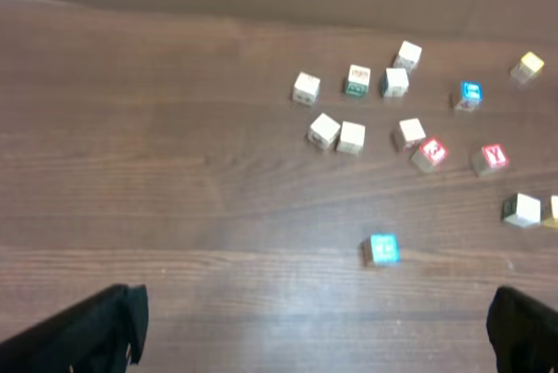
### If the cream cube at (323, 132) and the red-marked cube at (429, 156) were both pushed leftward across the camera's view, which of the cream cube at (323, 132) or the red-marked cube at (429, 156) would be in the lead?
the cream cube

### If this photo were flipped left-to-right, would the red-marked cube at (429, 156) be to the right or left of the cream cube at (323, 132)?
left

